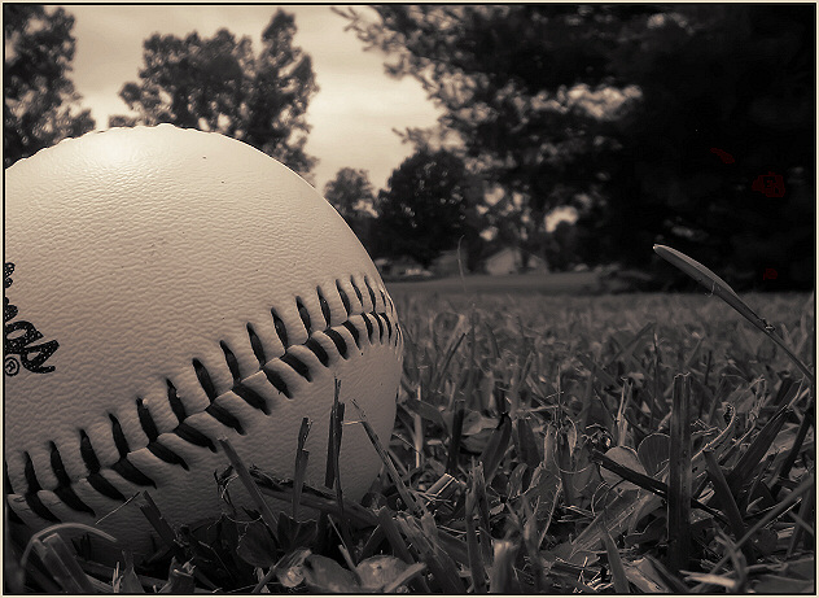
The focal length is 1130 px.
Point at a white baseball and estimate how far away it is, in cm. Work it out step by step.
Pixel: (179, 327)
Endpoints: (8, 362), (381, 284)
Size in pixels = √((381 - 8)² + (362 - 284)²) = 381 px
True size ≈ 6.0 cm
Distance = focal length × true size / size in pixels = 1130 × 6.0 / 381 = 17.8 cm
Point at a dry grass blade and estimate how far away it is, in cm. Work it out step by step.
Pixel: (680, 475)
Endpoints: (678, 568), (680, 376)
Size in pixels = √((680 - 678)² + (568 - 376)²) = 192 px
True size ≈ 2.9 cm
Distance = focal length × true size / size in pixels = 1130 × 2.9 / 192 = 17.1 cm
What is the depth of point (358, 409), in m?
0.18
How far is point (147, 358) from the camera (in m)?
0.17
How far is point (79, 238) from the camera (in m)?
0.18
